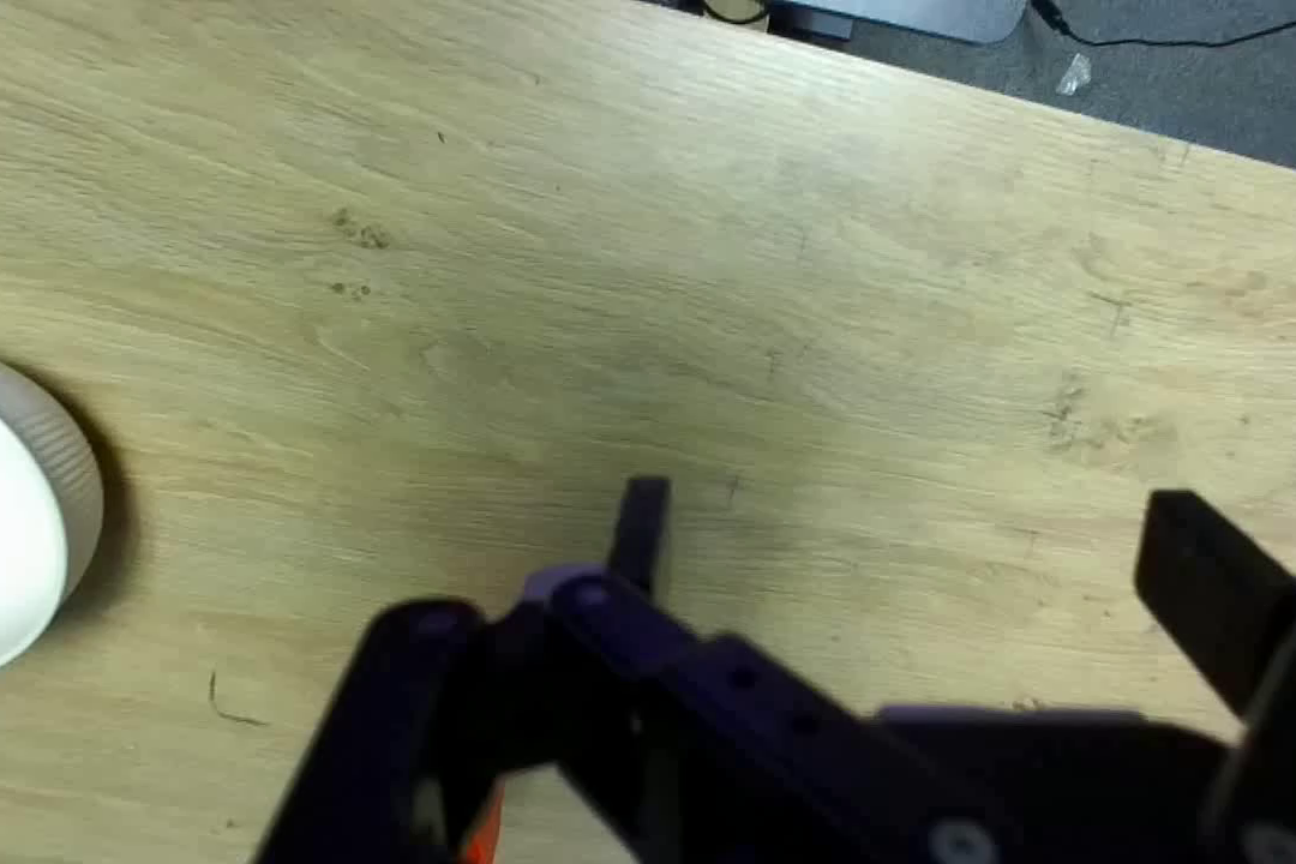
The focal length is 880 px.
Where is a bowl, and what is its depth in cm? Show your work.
Position in the image: (10, 529)
Endpoints: (26, 377), (26, 649)
Span in pixels = 649 - 377 = 272 px
Physical span ≈ 11.6 cm
Depth = focal length * physical span / span in pixels = 880 * 11.6 / 272 = 37.5 cm
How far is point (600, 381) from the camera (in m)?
0.413
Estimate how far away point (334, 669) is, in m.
0.457
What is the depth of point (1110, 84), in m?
1.259
